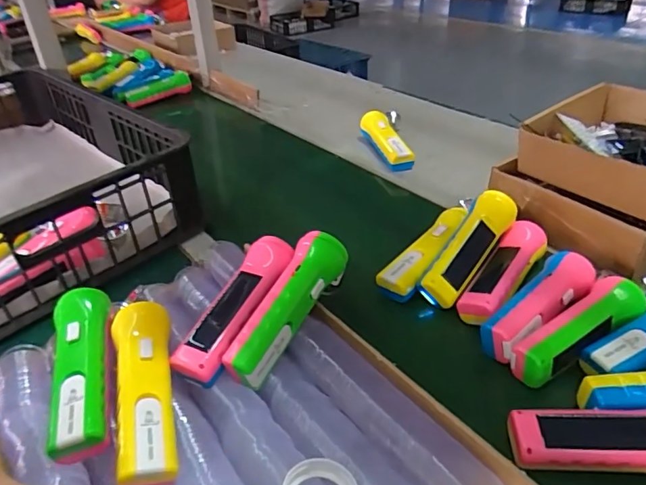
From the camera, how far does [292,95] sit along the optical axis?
1135 millimetres

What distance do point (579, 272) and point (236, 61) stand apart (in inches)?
46.58

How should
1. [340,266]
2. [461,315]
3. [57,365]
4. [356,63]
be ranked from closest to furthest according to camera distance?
[57,365], [340,266], [461,315], [356,63]

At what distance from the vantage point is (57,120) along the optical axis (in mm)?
987

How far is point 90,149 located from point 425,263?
72.7cm

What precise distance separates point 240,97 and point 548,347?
34.51 inches

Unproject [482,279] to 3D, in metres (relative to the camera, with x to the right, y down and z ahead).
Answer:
(0.186, 0.042, 0.571)

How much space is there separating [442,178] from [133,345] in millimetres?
577

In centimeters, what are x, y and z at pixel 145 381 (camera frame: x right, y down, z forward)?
(-14.5, 11.2, 39.0)

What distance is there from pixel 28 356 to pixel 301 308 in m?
0.28

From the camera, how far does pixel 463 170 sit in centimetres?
82.1

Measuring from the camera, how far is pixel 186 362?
1.344 feet

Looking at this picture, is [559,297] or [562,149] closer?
[559,297]

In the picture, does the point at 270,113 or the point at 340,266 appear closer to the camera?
the point at 340,266

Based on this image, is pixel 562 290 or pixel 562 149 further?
pixel 562 149

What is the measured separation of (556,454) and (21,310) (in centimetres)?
56.0

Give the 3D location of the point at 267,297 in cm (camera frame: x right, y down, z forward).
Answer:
(-5.1, 5.1, 44.3)

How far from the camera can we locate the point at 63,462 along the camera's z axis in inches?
14.58

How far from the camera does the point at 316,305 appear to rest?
47.6 centimetres

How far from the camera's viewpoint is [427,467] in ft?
1.22

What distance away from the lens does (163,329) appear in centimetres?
43.3

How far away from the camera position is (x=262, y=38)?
2.25m

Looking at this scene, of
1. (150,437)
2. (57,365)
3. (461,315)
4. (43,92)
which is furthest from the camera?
(43,92)
